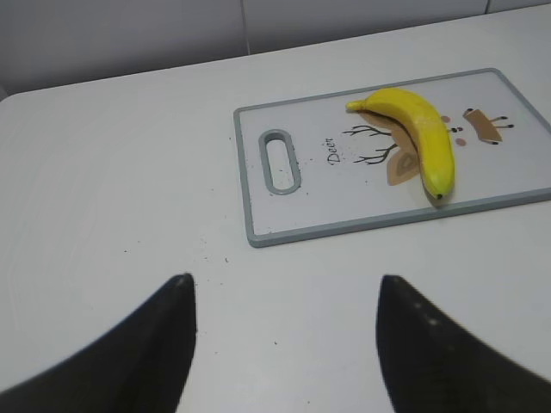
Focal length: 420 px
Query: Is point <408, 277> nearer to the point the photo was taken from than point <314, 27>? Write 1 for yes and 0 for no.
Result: 1
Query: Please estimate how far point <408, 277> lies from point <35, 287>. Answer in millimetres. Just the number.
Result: 358
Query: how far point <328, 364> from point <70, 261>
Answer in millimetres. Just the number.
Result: 278
